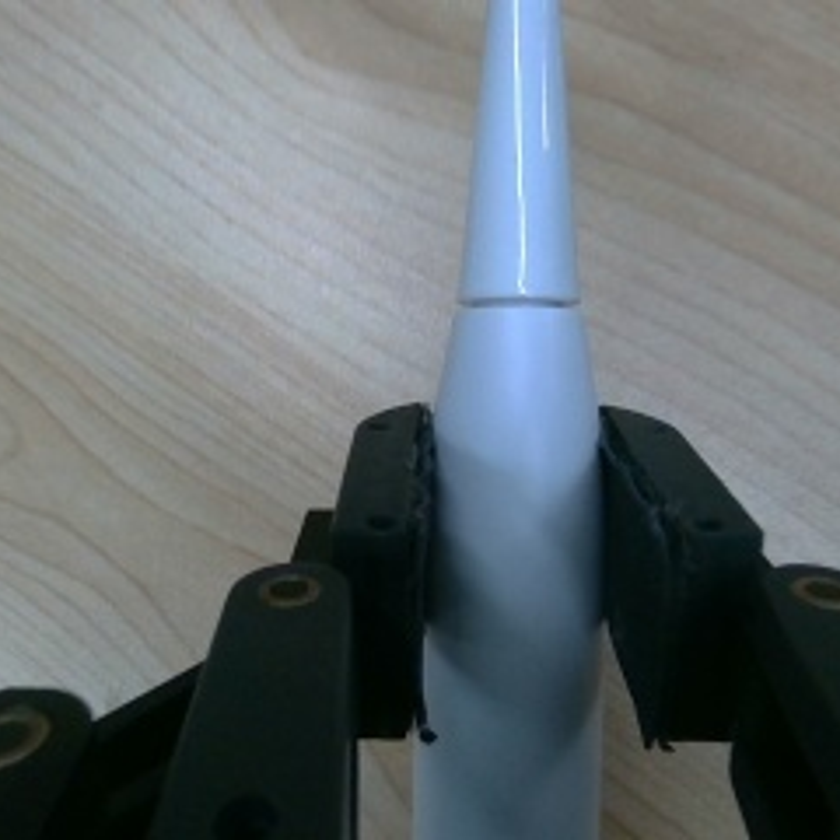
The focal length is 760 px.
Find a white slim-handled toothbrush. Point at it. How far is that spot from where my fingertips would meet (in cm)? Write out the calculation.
Where the fingertips would meet: pixel (502, 478), depth ≈ 11.2 cm
White slim-handled toothbrush: pixel (509, 768), depth ≈ 9.2 cm
Ahead = object depth − fingertip depth = 9.2 − 11.2 = -2.0 cm
Right of the fingertips ≈ -0.1 cm
Down from the fingertips ≈ 3.4 cm
Distance = √(ahead² + right² + down²) = √((-2.0)² + (-0.1)² + 3.4²) = 3.9 cm
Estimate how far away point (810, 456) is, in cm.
13.0
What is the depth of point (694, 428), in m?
0.132
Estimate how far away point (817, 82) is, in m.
0.138
